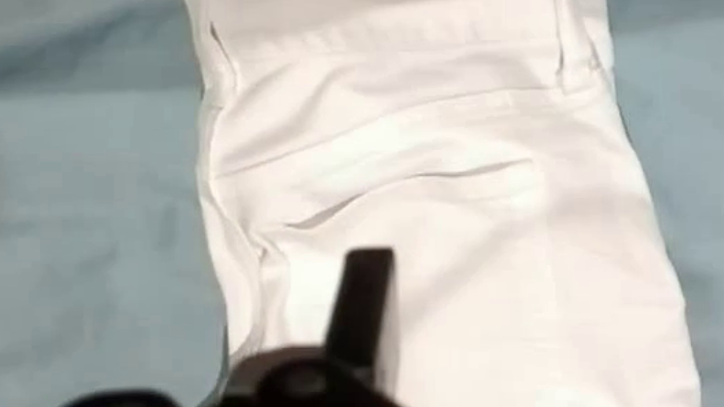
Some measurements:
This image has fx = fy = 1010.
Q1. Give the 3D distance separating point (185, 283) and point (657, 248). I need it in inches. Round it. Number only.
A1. 10

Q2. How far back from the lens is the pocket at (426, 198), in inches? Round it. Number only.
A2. 18

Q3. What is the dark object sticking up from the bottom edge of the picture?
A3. Part of the gripper

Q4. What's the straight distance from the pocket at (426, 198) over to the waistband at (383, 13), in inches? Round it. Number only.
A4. 3

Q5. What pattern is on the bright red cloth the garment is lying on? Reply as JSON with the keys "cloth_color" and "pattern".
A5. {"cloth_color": "light blue, not bright red", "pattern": "none visible"}

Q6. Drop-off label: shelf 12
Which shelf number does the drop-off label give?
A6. The drop-off label gives shelf 12.

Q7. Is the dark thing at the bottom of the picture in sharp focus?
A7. No, it looks blurry.

